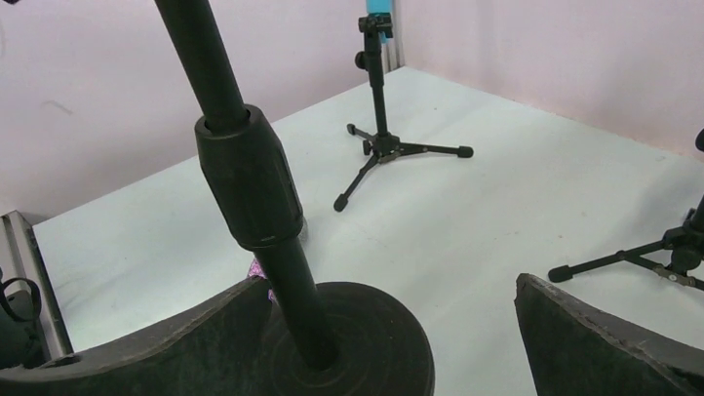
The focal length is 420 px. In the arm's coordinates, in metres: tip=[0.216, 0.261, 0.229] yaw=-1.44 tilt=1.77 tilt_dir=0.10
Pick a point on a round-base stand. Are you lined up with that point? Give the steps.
Round-base stand: pixel (248, 175)
Spot straight below the gripper: (409, 391)
Gap right in the image: about -0.036 m
Gap up in the image: about 0.001 m
Image right, in the arm's axes = (cos(yaw), sin(yaw)) = (cos(-1.44), sin(-1.44)) = (0.130, -0.991)
Image up, in the arm's axes = (-sin(yaw), cos(yaw)) = (0.991, 0.130)
Move = gap right * image right + gap up * image up = -0.036 * (0.130, -0.991) + 0.001 * (0.991, 0.130) = (-0.004, 0.036) m
Target = tip + move = (0.216, 0.261) + (-0.004, 0.036) = (0.212, 0.297) m
Length of the move = sqrt((-0.004)^2 + 0.036^2) = 0.036 m
Lined up (within 0.02 m)? 0.036 >= 0.02, so no
